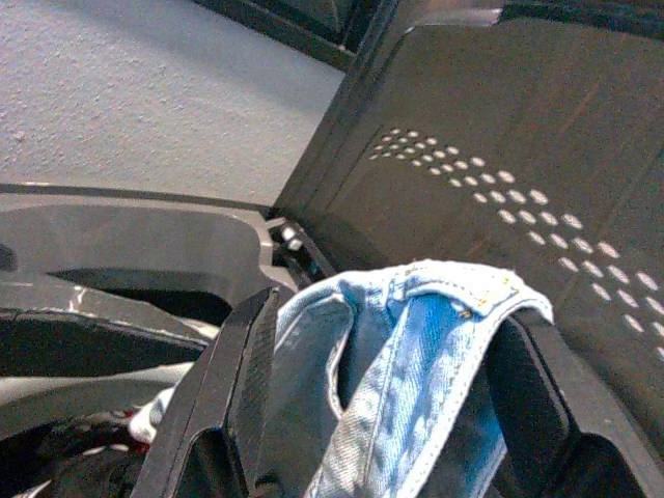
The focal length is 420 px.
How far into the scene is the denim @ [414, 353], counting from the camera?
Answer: 98 millimetres
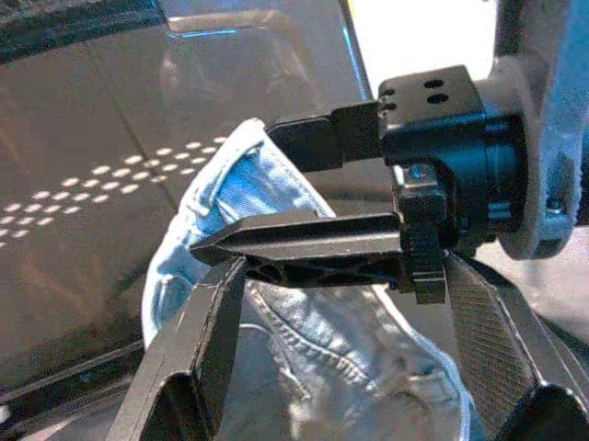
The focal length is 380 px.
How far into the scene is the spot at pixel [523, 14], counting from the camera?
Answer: 88 millimetres
